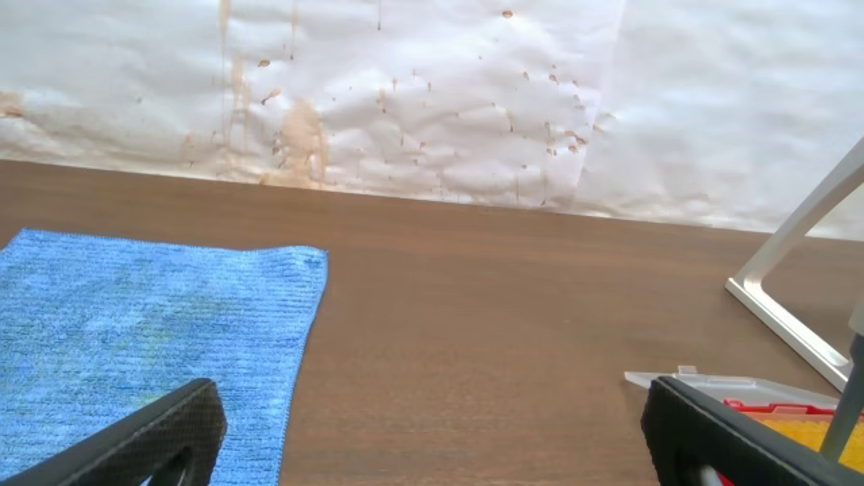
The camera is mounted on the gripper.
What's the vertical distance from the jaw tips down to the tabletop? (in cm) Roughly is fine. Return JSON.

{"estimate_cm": 17}

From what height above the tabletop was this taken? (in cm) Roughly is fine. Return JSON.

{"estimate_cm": 25}

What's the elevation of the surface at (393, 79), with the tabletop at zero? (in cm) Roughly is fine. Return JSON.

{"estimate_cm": 15}

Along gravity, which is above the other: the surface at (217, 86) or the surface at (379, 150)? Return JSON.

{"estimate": "surface at (217, 86)"}

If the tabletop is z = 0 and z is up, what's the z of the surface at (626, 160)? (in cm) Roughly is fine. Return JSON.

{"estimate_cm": 9}

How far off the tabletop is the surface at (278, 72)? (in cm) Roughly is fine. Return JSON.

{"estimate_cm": 15}

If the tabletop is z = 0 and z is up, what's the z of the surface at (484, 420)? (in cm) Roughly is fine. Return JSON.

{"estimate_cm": 0}

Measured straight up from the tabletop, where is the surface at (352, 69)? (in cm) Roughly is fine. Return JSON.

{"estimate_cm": 16}

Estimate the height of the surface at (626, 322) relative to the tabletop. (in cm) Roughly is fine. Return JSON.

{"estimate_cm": 0}

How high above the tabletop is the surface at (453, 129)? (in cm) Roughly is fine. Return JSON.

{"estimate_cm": 10}

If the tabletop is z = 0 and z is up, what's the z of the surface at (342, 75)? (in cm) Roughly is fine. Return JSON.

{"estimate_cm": 15}

